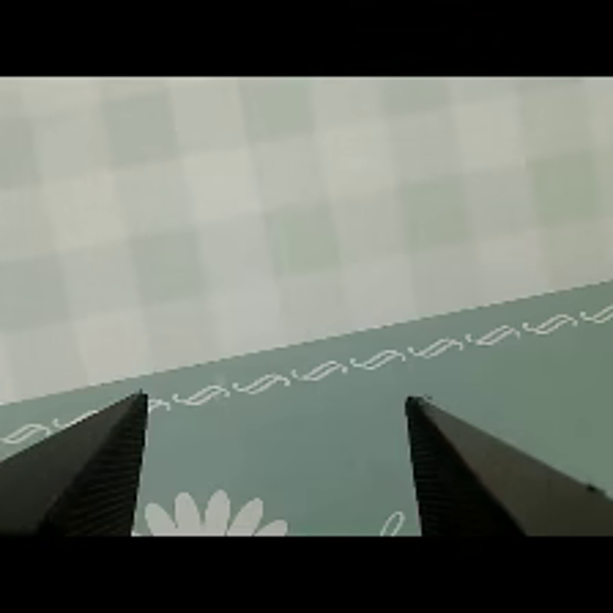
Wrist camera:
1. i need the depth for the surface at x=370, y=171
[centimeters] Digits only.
37.6
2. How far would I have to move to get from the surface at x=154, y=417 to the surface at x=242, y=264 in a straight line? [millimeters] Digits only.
101
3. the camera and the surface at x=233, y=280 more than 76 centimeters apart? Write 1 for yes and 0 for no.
0
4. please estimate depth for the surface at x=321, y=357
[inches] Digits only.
15.0
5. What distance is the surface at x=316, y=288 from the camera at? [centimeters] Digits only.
37.8
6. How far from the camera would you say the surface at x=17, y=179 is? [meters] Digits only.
0.364
